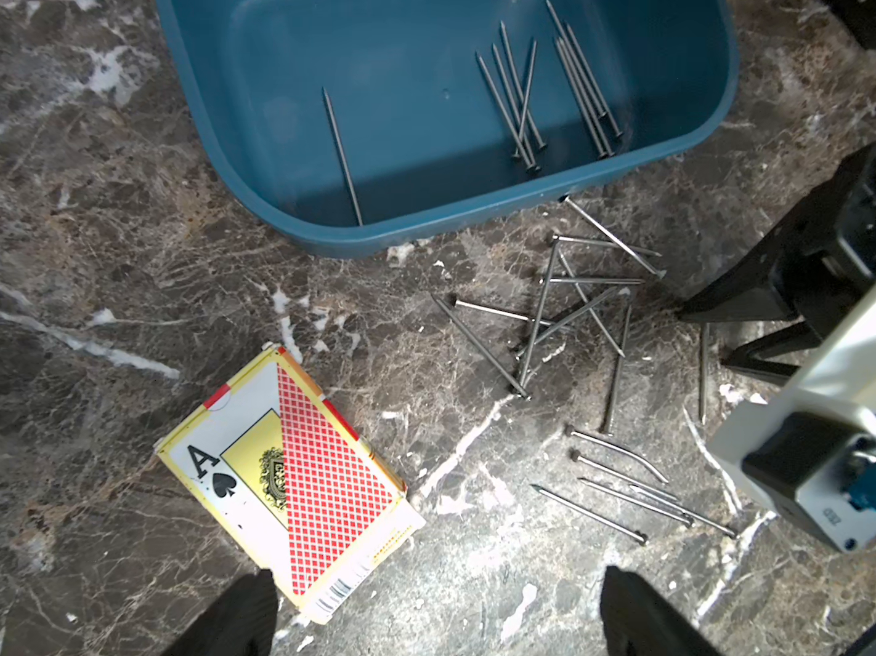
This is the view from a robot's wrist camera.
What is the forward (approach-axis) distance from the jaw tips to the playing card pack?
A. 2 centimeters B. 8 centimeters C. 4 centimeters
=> B.
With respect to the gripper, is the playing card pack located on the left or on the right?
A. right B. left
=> B.
